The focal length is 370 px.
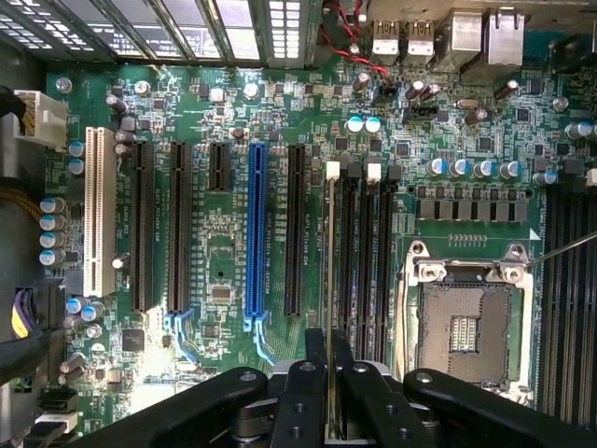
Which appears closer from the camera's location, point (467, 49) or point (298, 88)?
point (467, 49)

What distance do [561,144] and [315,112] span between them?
0.448ft

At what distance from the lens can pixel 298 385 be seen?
9.7cm

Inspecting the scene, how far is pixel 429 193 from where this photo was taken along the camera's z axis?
20.0cm

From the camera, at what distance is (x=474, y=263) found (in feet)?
0.65

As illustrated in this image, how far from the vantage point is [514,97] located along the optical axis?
0.656ft

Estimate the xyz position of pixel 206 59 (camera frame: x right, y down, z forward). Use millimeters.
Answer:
(-48, -88, 191)

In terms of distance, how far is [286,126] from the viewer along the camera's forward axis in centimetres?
19.8

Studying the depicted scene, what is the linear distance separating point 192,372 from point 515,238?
193mm

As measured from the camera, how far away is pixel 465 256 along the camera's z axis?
0.661 ft

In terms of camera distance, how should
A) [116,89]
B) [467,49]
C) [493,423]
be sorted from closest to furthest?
[493,423] → [467,49] → [116,89]

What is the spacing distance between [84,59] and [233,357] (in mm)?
178

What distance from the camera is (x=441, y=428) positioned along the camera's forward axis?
0.10 meters

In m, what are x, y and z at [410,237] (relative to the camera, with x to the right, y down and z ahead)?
(0.062, 0.005, 0.201)

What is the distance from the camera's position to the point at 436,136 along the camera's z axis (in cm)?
20.0

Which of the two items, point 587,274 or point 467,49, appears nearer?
point 467,49

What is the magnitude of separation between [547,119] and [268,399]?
0.681 feet

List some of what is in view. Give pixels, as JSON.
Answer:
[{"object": "ram", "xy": [330, 281]}]
